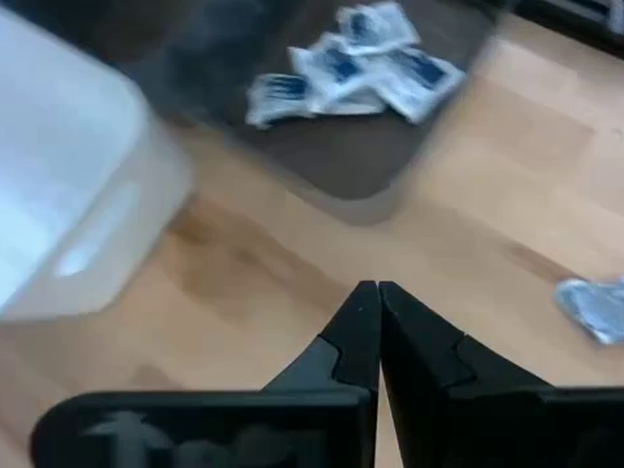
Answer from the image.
Q1. Estimate the camera's range to pixel 486,82. (Unit: cm) Tell me briefly.
A1. I'd say 26.4 centimeters.

Q2. Estimate the camera's range to pixel 142,274. (Unit: cm) Tell me briefly.
A2. I'd say 27.8 centimeters.

Q3. Estimate the camera's range to pixel 221,174. (Unit: cm) Tell me briefly.
A3. I'd say 28.5 centimeters.

Q4. Estimate the camera's range to pixel 61,425. (Unit: cm) Tell me briefly.
A4. I'd say 3.5 centimeters.

Q5. Estimate the camera's range to pixel 589,121. (Unit: cm) Tell me briefly.
A5. I'd say 24.6 centimeters.

